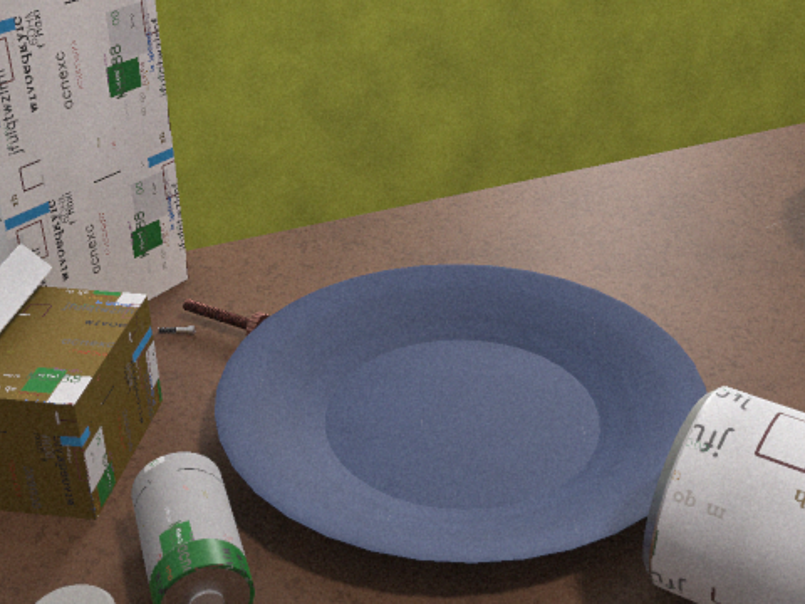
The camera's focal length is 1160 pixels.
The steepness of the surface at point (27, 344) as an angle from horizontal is 0 degrees.
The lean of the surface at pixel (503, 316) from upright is 69 degrees.
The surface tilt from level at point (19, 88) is 90 degrees.
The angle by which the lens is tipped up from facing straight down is 58 degrees.
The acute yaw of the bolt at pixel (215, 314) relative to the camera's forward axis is 60 degrees.
